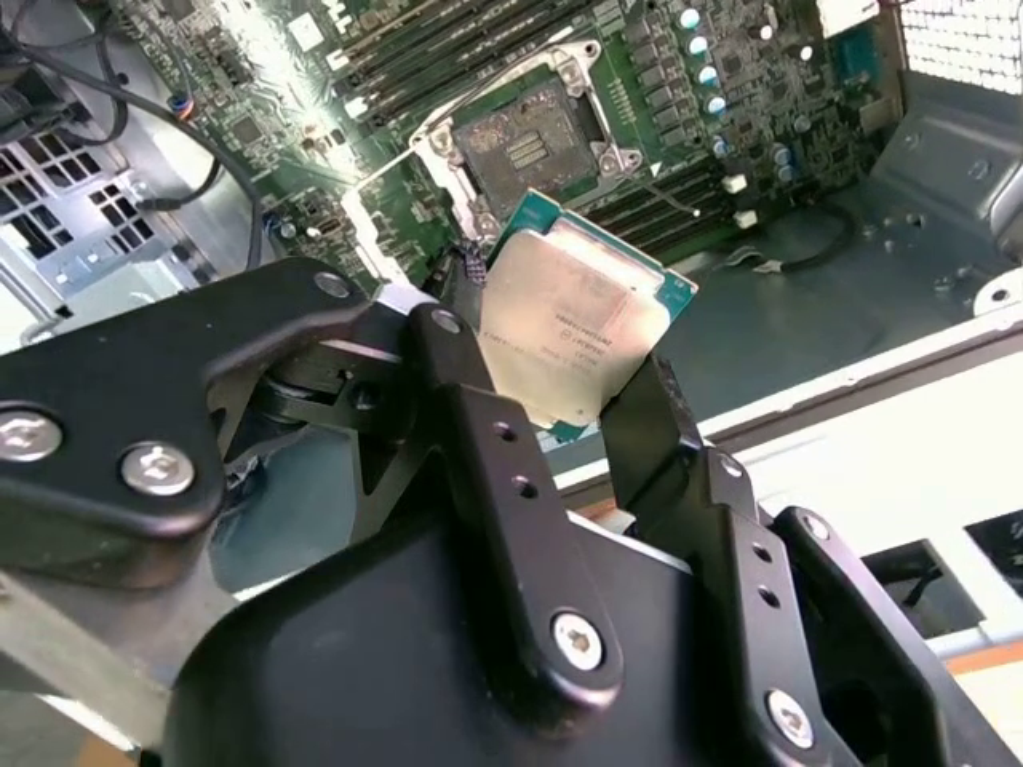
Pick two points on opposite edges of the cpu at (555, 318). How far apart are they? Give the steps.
True span: about 4.1 cm
Opposite edges: (486, 276), (636, 367)
Span in pixels = sqrt((636 - 486)^2 + (367 - 276)^2) = 175 px
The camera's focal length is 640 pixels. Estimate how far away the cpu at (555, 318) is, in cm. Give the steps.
Distance from the camera = focal length * true span / span in pixels = 640 * 4.1 / 175 = 15.0 cm
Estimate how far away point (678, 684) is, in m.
0.075
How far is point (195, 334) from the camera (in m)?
0.084
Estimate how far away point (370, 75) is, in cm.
29.7
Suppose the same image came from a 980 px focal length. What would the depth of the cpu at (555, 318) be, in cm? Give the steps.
Distance from the camera = focal length * true span / span in pixels = 980 * 4.1 / 175 = 23.0 cm
